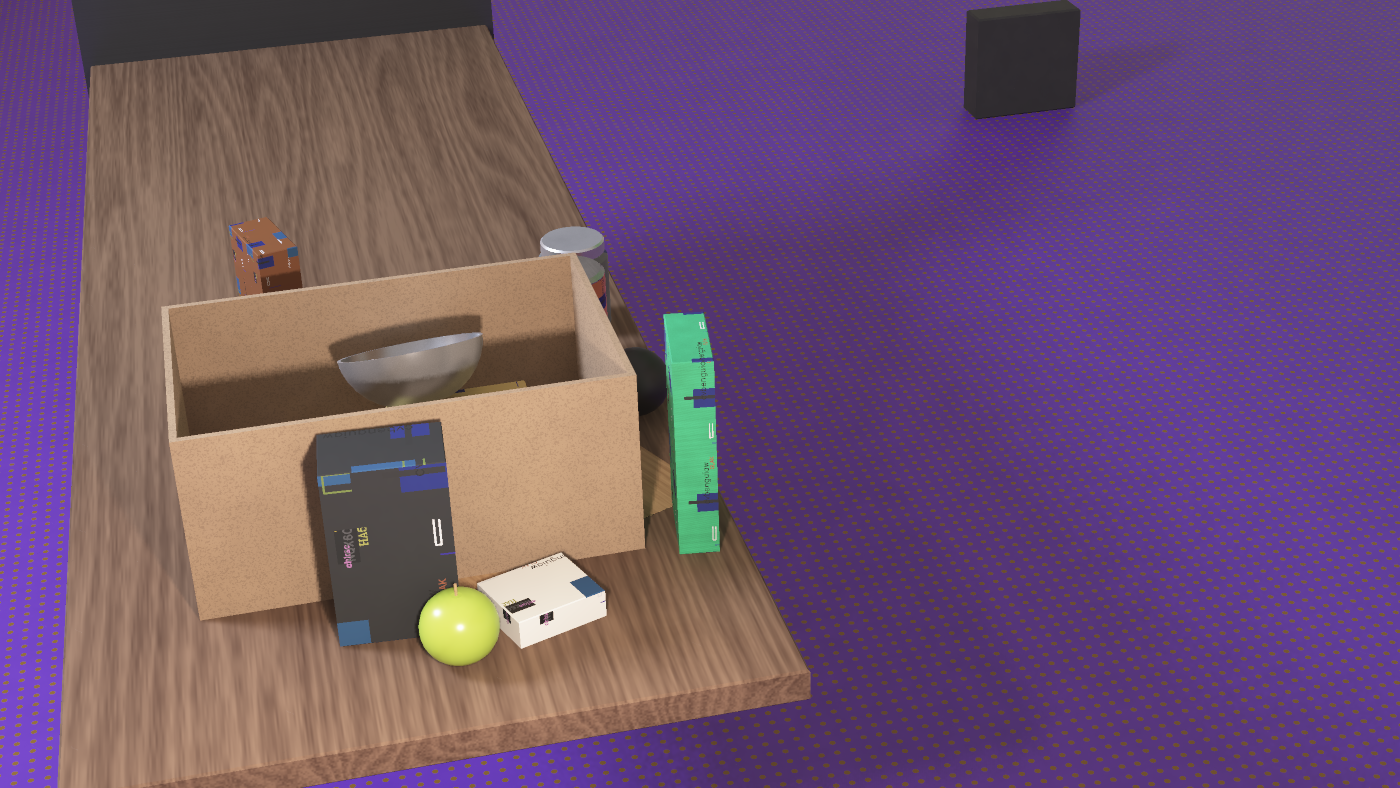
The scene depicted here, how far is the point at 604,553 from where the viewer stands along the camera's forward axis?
1789mm

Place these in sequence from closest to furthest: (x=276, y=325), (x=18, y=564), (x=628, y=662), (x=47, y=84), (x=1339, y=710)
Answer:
(x=628, y=662), (x=276, y=325), (x=1339, y=710), (x=18, y=564), (x=47, y=84)

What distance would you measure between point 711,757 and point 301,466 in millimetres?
1143

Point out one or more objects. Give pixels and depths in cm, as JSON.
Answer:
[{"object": "box", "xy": [544, 599], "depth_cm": 168.6}]

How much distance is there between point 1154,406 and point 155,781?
2.288 meters

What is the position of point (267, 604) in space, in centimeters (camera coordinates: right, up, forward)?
(-36.1, -17.6, 172.9)

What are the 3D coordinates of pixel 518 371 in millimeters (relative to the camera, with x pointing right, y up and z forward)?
(-173, 21, 1976)

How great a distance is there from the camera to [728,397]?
3.559m

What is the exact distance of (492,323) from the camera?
6.384 feet

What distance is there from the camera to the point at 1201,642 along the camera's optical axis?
2881 mm

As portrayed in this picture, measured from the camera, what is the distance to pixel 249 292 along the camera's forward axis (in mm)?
2001

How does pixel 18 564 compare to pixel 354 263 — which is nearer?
pixel 354 263

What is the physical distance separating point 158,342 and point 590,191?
2264 millimetres

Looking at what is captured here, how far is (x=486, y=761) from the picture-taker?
269.6 cm

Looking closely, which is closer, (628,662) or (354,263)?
(628,662)

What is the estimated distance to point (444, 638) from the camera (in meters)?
1.620

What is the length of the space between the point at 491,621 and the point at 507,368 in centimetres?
39.5

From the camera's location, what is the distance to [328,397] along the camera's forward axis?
1.938 m
